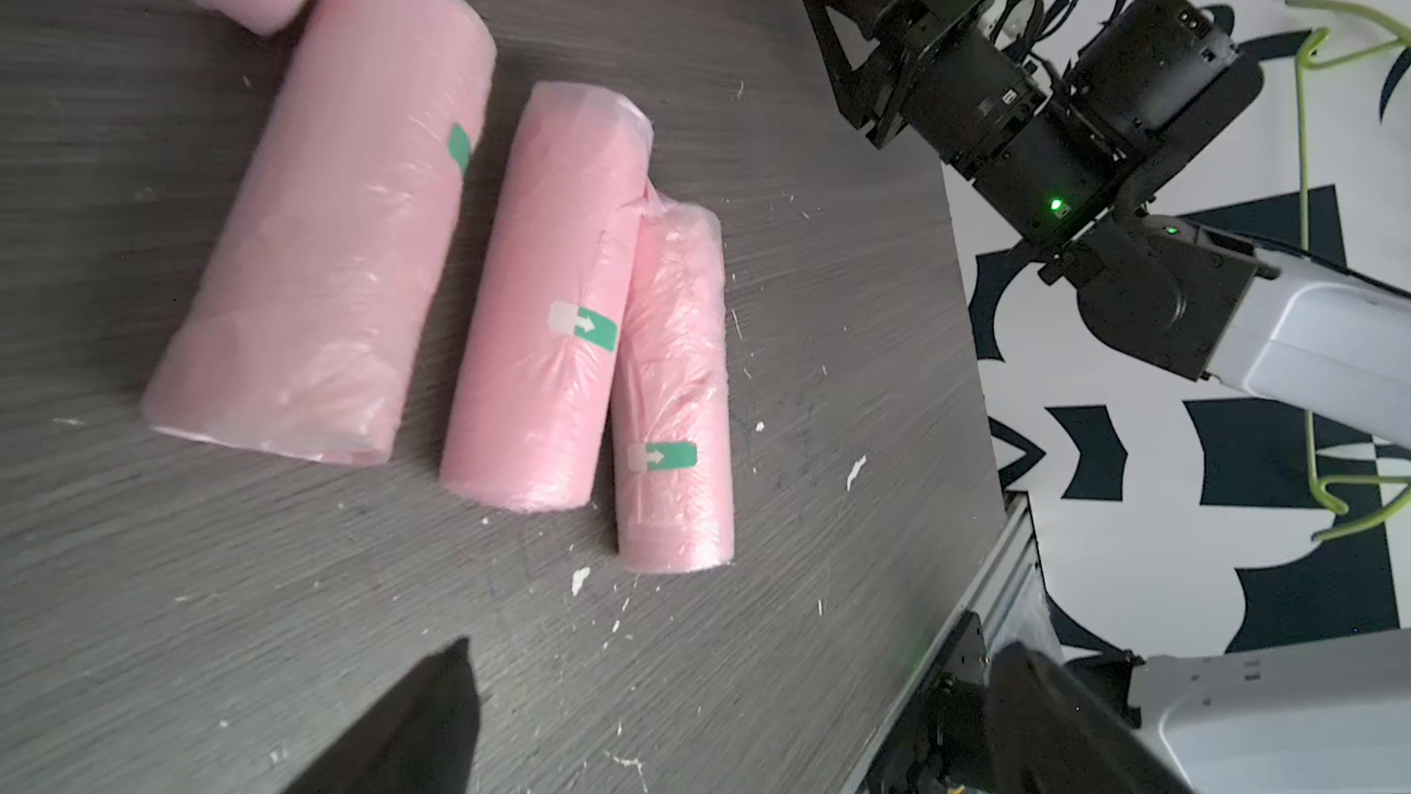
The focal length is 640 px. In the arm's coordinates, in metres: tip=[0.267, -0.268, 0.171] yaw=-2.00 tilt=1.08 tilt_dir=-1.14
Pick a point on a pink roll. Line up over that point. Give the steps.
Pink roll: pixel (290, 355)
Spot straight below the gripper: (315, 605)
Offset right in the image ≈ -0.031 m
Offset up in the image ≈ 0.058 m
Image right, in the arm's axes = (cos(yaw), sin(yaw)) = (cos(-2.00), sin(-2.00)) = (-0.416, -0.909)
Image up, in the arm's axes = (-sin(yaw), cos(yaw)) = (0.909, -0.416)
Move = offset right × image right + offset up × image up = -0.031 × (-0.416, -0.909) + 0.058 × (0.909, -0.416) = (0.066, 0.004) m
Target = tip + move = (0.267, -0.268) + (0.066, 0.004) = (0.333, -0.264) m
Distance to move = √(0.066² + 0.004²) = 0.066 m
Lined up before moving (within 0.02 m)? 0.066 ≥ 0.02, so no
